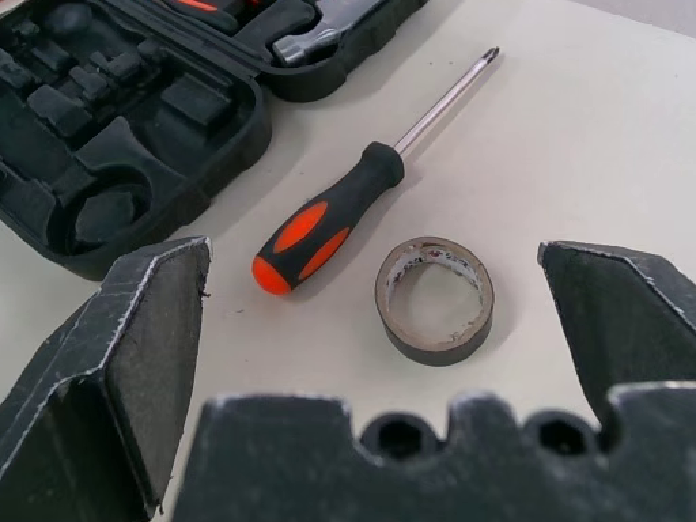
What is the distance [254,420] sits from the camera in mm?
52

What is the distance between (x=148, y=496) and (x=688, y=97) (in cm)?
29.5

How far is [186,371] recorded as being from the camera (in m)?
0.085

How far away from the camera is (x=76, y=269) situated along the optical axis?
0.857 ft

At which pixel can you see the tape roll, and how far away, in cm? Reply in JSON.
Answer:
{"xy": [437, 301], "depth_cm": 23.5}

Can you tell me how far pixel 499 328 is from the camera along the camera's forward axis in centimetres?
22.4

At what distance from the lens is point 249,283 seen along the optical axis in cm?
26.1

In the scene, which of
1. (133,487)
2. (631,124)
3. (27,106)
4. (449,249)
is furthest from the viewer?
(27,106)

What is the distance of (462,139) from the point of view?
276 millimetres

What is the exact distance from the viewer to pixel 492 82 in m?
0.291

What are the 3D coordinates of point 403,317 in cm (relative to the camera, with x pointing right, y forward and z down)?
(2.4, 23.3, 2.4)

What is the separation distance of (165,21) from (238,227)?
0.158m

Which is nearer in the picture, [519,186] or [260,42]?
[519,186]

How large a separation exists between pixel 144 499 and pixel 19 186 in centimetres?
28.0

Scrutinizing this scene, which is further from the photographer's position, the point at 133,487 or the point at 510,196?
the point at 510,196

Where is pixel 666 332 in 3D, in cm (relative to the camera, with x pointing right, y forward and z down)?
(4.0, 6.7, 0.9)

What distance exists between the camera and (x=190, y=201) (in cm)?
27.0

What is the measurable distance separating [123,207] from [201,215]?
0.040 m
